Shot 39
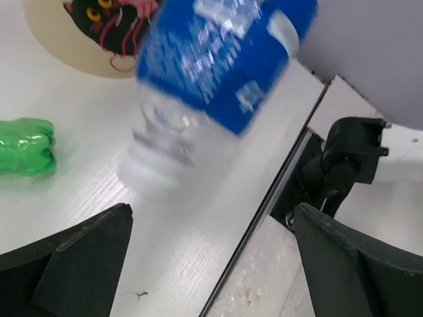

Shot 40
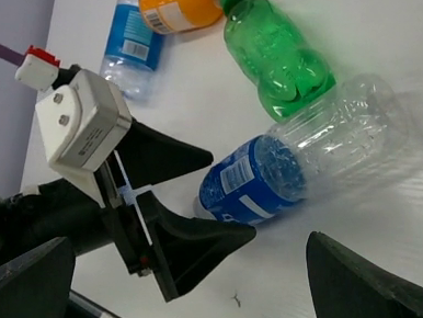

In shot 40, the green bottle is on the right.
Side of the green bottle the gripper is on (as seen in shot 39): right
